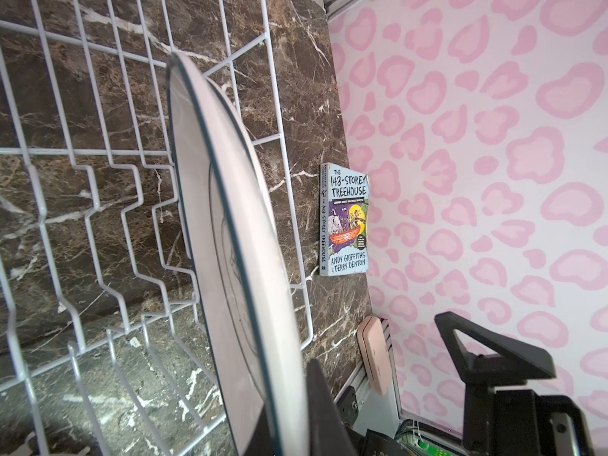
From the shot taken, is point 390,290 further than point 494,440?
Yes

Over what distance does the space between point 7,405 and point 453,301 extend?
70.5cm

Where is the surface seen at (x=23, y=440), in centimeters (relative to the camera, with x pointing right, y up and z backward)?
(-21.3, -15.1, -18.7)

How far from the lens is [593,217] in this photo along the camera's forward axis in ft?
1.428

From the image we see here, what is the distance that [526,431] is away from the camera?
18.8 centimetres

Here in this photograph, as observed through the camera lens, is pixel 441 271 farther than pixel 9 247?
Yes

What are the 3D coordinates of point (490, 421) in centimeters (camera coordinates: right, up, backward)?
(14.2, -13.9, -20.0)

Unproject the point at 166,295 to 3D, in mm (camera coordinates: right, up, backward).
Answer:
(-145, -67, -266)

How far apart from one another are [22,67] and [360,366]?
669 millimetres

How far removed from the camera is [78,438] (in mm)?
211

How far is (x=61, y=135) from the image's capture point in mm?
208

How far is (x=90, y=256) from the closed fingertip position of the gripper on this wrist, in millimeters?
226

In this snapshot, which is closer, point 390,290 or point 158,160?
point 158,160

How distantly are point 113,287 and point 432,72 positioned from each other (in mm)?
609

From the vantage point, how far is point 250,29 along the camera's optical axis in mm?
369

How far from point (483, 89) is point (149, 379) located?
2.121ft

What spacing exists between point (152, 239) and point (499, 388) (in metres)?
0.340

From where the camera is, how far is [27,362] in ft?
0.621

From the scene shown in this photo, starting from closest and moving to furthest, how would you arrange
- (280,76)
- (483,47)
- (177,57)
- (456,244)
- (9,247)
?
1. (177,57)
2. (9,247)
3. (280,76)
4. (483,47)
5. (456,244)

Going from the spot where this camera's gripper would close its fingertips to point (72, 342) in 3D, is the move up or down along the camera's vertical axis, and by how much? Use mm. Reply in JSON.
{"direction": "down", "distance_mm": 40}

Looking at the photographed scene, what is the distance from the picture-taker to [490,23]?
0.440m

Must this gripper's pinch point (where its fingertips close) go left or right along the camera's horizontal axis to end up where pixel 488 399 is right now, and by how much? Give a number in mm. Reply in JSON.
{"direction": "right", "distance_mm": 152}

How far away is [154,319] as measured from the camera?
257mm

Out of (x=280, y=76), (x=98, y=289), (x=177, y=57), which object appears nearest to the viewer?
(x=177, y=57)

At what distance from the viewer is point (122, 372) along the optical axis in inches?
9.31

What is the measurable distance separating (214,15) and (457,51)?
1.397ft

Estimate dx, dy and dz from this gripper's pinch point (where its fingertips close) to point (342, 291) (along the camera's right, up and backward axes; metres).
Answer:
(0.082, -0.074, -0.444)
